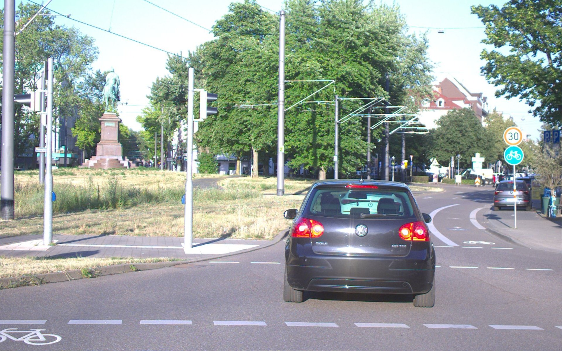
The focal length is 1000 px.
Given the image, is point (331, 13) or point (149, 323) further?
point (331, 13)

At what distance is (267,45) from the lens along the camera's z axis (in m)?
79.7

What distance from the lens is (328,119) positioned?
78.0 m

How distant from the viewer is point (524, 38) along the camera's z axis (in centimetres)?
4099

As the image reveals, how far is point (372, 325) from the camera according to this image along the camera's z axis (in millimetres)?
10037

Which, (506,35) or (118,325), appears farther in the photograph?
(506,35)

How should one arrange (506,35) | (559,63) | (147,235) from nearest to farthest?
(147,235) → (559,63) → (506,35)

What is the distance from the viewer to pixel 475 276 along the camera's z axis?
52.2 ft

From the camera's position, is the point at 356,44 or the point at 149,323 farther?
the point at 356,44

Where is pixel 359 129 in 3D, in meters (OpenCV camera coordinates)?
(6.30, -3.29, 78.18)

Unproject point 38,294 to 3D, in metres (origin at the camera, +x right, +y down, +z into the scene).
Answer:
(-2.83, 1.43, 11.80)

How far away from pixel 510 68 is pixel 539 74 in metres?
2.72

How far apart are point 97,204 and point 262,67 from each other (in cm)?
4559

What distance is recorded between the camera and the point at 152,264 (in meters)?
15.4

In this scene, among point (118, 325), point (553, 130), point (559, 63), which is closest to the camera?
point (118, 325)

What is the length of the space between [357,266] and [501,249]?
12784 mm

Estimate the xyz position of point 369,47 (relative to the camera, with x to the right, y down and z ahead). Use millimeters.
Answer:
(6867, -9383, 76181)

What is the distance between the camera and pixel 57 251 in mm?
17596

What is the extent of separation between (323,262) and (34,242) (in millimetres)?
10257

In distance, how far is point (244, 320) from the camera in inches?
403

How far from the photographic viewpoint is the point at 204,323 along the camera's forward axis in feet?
31.9

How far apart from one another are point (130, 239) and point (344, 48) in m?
58.6

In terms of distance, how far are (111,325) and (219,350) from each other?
1533 mm
